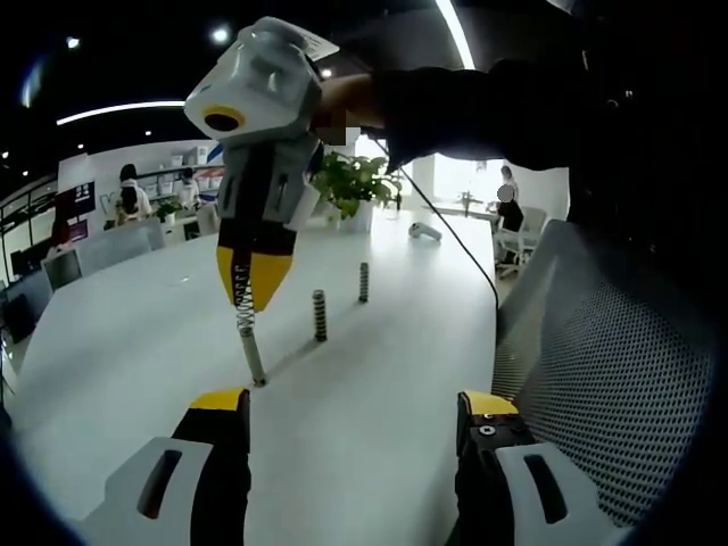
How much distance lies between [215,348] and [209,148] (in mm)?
6078

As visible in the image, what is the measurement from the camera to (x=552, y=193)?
2.960 metres

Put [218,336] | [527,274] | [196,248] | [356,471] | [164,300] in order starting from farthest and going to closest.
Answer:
[196,248] → [164,300] → [527,274] → [218,336] → [356,471]

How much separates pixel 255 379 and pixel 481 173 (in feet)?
14.770

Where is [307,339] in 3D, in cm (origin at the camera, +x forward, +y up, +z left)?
(26.5, -6.7, 6.0)

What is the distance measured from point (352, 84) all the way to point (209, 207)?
302.3 centimetres

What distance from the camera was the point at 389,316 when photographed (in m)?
0.316

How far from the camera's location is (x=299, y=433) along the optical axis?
147mm

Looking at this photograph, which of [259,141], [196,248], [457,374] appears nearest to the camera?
[259,141]

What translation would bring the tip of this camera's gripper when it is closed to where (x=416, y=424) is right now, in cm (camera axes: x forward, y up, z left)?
(3.9, -5.0, -3.9)

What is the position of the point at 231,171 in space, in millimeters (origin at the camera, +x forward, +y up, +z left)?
(155, 86, 101)

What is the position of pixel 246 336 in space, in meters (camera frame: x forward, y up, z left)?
(0.173, -0.044, 0.091)

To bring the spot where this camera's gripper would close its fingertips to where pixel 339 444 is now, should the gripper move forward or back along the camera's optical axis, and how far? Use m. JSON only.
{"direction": "forward", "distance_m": 0.024}

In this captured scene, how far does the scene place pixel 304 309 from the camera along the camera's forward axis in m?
0.332

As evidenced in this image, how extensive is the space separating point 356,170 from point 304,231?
339 mm

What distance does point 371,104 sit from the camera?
17.3cm

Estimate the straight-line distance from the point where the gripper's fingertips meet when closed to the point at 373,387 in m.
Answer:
0.088

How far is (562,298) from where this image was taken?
0.179 meters

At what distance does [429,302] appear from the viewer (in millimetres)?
355

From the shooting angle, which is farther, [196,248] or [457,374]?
[196,248]

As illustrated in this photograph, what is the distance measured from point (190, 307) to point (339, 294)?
0.255m

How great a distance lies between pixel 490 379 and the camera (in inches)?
7.55

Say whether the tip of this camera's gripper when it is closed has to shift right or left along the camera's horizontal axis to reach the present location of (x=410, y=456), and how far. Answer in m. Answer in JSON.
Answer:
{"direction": "right", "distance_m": 0.030}

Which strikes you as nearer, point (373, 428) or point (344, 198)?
point (373, 428)

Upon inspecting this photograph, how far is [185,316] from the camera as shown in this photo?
0.975 feet

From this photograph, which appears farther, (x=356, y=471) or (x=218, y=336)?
(x=218, y=336)

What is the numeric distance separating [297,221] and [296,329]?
170mm
